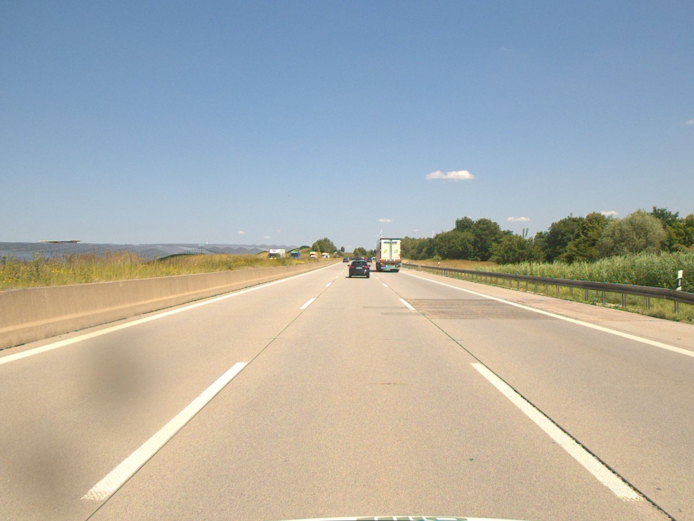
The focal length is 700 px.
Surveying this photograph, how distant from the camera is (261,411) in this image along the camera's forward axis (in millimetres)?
7164

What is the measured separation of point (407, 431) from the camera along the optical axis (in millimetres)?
6293

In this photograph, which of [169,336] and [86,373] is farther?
[169,336]

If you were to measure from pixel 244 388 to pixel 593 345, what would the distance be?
23.8 feet

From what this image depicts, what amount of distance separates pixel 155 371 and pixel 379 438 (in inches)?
181

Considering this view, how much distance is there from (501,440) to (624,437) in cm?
109

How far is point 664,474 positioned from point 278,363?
633 cm

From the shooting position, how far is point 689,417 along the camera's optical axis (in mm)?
6819

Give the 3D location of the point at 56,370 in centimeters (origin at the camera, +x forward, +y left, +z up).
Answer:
(981, 399, -144)

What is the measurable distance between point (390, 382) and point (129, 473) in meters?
4.39

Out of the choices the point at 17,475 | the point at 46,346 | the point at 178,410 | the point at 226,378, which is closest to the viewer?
the point at 17,475

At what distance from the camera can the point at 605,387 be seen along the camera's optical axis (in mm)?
8455

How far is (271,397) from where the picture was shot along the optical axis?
7853 millimetres

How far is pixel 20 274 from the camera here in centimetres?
1474

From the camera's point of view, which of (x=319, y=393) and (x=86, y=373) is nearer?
(x=319, y=393)

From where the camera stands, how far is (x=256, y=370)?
31.8 feet

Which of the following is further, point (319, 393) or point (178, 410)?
point (319, 393)

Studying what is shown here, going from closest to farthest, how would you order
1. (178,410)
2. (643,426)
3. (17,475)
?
(17,475), (643,426), (178,410)

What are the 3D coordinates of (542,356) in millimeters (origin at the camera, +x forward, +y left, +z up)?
(11290, -3187, -1481)

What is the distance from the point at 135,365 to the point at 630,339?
952cm

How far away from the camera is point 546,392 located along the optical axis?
817 cm

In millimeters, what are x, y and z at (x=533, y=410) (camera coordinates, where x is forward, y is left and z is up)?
(7198, -1930, -1481)

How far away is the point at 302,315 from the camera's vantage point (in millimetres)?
18957
